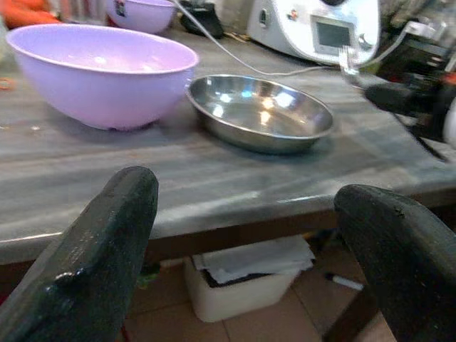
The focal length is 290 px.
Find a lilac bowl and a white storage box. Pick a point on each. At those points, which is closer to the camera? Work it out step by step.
Lilac bowl: pixel (110, 78), depth ≈ 19.4 cm
White storage box: pixel (214, 304), depth ≈ 81.3 cm
Compare the depths: 19.4 < 81.3
Closer: lilac bowl
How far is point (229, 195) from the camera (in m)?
0.206
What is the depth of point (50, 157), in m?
0.204
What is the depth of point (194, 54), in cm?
26.6
